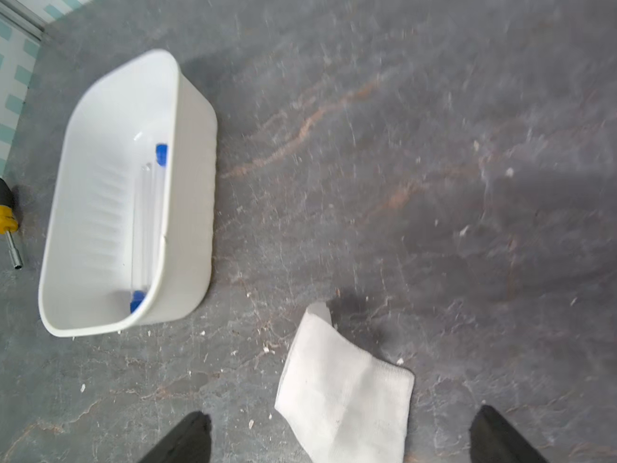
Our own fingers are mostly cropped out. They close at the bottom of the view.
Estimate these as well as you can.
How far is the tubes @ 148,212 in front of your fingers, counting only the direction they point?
Approx. 277 millimetres.
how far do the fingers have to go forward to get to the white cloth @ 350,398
Approx. 90 millimetres.
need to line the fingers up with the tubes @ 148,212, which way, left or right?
Left.
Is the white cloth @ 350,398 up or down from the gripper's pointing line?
Down.
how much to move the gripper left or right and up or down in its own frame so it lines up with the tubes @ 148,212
Left by 215 millimetres, down by 30 millimetres.
